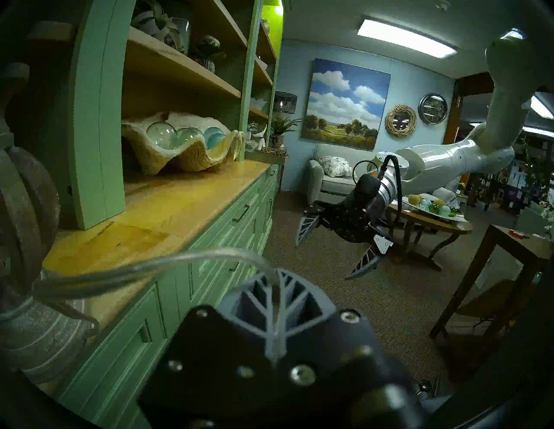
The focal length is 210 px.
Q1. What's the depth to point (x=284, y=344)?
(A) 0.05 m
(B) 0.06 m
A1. B

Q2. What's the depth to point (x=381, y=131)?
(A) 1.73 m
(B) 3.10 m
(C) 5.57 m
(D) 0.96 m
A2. B

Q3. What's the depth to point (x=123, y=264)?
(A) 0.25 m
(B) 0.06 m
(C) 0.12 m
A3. A

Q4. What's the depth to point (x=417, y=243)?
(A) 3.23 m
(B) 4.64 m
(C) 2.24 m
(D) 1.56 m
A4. C

